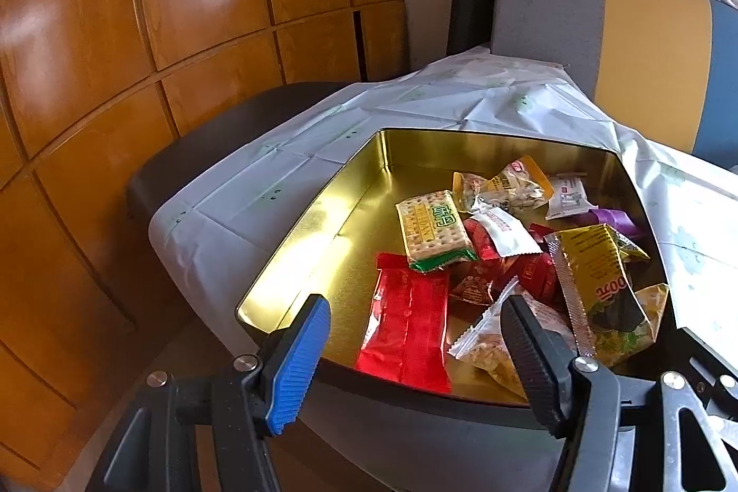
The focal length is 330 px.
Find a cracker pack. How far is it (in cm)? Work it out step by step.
Position in the image: (430, 229)
Endpoints: (402, 237), (462, 224)
Apparent size = sqrt((462 - 402)^2 + (237 - 224)^2) = 61 px
Physical size ≈ 4.8 cm
Distance = focal length * physical size / apparent size = 330 * 4.8 / 61 = 26.0 cm
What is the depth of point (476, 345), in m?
0.180
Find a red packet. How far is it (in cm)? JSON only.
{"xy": [406, 329], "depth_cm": 20.4}
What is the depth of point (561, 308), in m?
0.194
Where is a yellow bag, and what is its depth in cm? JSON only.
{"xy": [607, 292], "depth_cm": 17.2}
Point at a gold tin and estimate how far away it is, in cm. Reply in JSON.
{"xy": [338, 223], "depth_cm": 30.6}
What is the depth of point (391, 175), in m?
0.378
